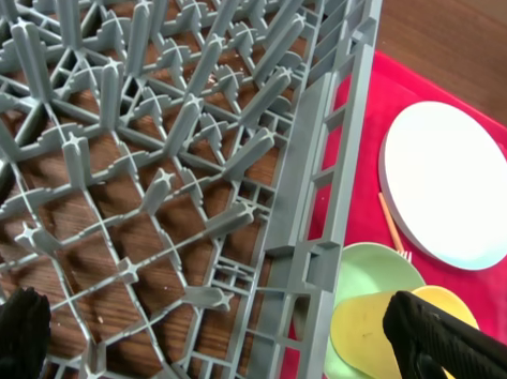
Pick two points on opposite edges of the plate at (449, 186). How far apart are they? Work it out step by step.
True span ≈ 18.3 cm
Edges: (409, 106), (489, 267)
Apparent span = √((489 - 409)² + (267 - 106)²) = 180 px
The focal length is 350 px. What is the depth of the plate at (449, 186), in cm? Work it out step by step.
Distance = focal length · true span / apparent span = 350 · 18.3 / 180 = 35.6 cm
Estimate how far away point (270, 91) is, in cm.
25.7
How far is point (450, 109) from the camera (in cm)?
39.2
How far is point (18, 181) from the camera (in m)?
0.24
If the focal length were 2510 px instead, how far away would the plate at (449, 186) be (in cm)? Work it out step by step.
Distance = focal length · true span / apparent span = 2510 · 18.3 / 180 = 255.2 cm
